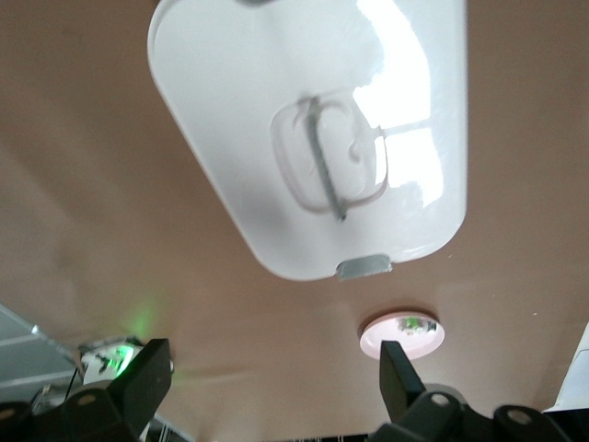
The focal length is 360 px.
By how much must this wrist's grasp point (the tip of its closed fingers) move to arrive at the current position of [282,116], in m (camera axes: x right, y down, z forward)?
(-0.002, -0.154, 0.138)

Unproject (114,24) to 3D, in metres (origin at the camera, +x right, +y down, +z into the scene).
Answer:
(-0.202, -0.222, 0.391)

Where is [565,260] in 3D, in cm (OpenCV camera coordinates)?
(48.7, 6.4, 64.2)

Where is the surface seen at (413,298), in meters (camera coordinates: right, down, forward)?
(0.234, 0.149, 0.716)

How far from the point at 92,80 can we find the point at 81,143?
97mm

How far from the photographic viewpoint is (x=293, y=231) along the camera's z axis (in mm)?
389

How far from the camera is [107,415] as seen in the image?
0.10 metres

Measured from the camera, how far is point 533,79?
0.43 meters

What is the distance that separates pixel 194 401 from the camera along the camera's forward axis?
104.8 cm

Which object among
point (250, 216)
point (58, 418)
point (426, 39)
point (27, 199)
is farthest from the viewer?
point (27, 199)

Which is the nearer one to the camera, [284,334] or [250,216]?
[250,216]

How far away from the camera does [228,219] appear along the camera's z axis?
0.58 m

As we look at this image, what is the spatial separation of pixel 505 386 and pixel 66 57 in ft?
3.99

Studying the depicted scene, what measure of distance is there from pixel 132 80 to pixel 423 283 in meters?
0.58

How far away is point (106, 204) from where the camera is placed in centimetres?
55.8

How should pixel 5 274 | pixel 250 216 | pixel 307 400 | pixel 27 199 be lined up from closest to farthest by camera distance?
pixel 250 216 → pixel 27 199 → pixel 5 274 → pixel 307 400

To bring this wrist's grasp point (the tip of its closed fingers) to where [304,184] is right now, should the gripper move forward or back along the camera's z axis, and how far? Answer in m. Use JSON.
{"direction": "forward", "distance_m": 0.186}

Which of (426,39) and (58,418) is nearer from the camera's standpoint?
(58,418)

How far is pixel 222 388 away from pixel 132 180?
699mm

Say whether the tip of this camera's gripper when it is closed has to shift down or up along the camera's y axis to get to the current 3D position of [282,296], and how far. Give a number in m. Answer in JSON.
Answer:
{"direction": "down", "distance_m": 0.079}

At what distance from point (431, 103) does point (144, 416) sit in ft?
0.94

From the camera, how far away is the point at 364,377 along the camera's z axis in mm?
945

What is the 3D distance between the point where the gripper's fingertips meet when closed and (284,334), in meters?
0.67

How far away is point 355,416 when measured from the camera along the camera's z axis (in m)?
1.13

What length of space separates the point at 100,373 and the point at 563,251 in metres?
0.99

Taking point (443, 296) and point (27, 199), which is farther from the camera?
point (443, 296)

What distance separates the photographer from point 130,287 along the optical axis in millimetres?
692
